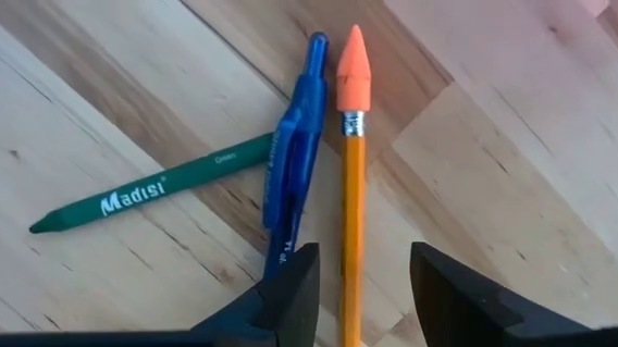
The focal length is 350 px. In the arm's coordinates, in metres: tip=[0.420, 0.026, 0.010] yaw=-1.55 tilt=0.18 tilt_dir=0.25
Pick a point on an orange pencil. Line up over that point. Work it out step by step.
Orange pencil: at (351, 218)
Going straight down, the gripper lands at: (368, 244)
Gap right in the picture ≈ -0.006 m
Gap up in the picture ≈ 0.010 m
Picture right, in the arm's axes = (cos(yaw), sin(yaw)) = (cos(-1.55), sin(-1.55)) = (0.021, -1.000)
Picture up, in the arm's axes = (-sin(yaw), cos(yaw)) = (1.000, 0.021)
Move = gap right · picture right + gap up · picture up = -0.006 · (0.021, -1.000) + 0.010 · (1.000, 0.021) = (0.010, 0.006) m
Target = tip + move = (0.420, 0.026) + (0.010, 0.006) = (0.430, 0.032) m
Length of the move = √(0.010² + 0.006²) = 0.012 m
Lined up before moving (within 0.02 m)? 0.012 < 0.02, so yes
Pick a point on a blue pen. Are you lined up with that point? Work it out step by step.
Blue pen: at (292, 163)
Going straight down, the gripper lands at: (368, 244)
Gap right in the picture ≈ -0.025 m
Gap up in the picture ≈ 0.029 m
Picture right, in the arm's axes = (cos(yaw), sin(yaw)) = (cos(-1.55), sin(-1.55)) = (0.021, -1.000)
Picture up, in the arm's axes = (-sin(yaw), cos(yaw)) = (1.000, 0.021)
Move = gap right · picture right + gap up · picture up = -0.025 · (0.021, -1.000) + 0.029 · (1.000, 0.021) = (0.028, 0.026) m
Target = tip + move = (0.420, 0.026) + (0.028, 0.026) = (0.448, 0.052) m
Length of the move = √(0.028² + 0.026²) = 0.038 m
Lined up (within 0.02 m)? 0.038 ≥ 0.02, so no
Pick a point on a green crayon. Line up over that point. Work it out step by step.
Green crayon: at (145, 196)
Going straight down, the gripper lands at: (368, 244)
Gap right in the picture ≈ -0.074 m
Gap up in the picture ≈ 0.018 m
Picture right, in the arm's axes = (cos(yaw), sin(yaw)) = (cos(-1.55), sin(-1.55)) = (0.021, -1.000)
Picture up, in the arm's axes = (-sin(yaw), cos(yaw)) = (1.000, 0.021)
Move = gap right · picture right + gap up · picture up = -0.074 · (0.021, -1.000) + 0.018 · (1.000, 0.021) = (0.016, 0.074) m
Target = tip + move = (0.420, 0.026) + (0.016, 0.074) = (0.436, 0.100) m
Length of the move = √(0.016² + 0.074²) = 0.076 m
Lined up before moving (within 0.02 m)? 0.076 ≥ 0.02, so no
